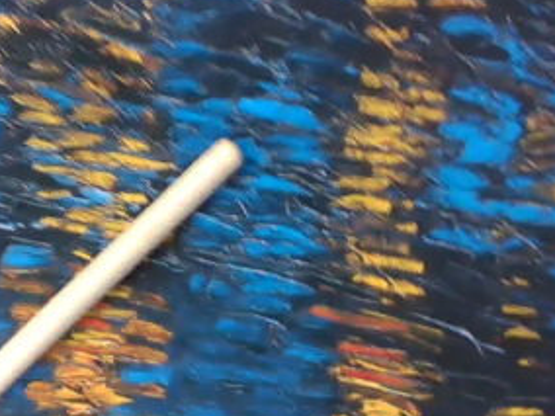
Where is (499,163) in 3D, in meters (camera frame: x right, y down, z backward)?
(0.104, -0.021, -0.436)

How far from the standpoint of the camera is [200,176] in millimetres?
394

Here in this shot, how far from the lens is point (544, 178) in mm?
441

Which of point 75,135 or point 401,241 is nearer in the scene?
point 75,135

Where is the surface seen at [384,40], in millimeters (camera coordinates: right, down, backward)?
(49, -78, -421)

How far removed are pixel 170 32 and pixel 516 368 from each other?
22.8 cm

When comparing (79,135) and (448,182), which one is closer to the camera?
(79,135)

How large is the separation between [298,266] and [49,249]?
0.378 ft

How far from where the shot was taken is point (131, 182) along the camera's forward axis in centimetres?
39.8

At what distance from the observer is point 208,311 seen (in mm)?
408

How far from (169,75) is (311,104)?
68 mm

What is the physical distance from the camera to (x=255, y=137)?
41.0cm

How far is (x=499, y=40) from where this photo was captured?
0.435 metres

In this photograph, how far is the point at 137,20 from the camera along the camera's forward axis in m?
0.396

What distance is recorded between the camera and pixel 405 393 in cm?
43.1

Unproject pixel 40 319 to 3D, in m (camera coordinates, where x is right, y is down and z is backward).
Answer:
(-0.106, 0.050, -0.385)

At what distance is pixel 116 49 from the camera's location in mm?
394

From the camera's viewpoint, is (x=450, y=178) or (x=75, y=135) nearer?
(x=75, y=135)

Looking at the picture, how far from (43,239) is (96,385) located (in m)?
0.071

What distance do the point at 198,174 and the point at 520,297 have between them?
0.167 metres

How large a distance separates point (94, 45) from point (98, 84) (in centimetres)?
1.8
